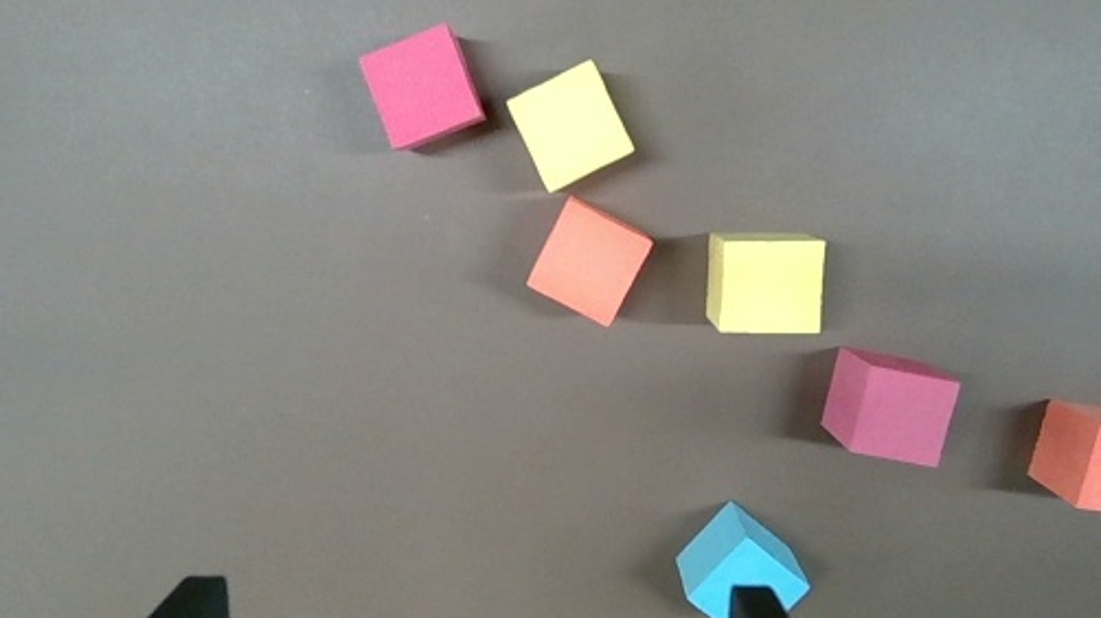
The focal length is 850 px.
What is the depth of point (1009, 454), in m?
0.61
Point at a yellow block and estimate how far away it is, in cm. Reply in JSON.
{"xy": [566, 121], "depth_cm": 52.7}
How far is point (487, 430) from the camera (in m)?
0.62
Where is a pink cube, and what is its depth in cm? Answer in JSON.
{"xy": [889, 408], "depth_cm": 55.2}
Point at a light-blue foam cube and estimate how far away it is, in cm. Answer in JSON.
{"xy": [733, 551], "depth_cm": 57.2}
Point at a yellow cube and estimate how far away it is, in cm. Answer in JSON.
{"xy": [762, 275], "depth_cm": 53.9}
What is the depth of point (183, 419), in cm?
63.2
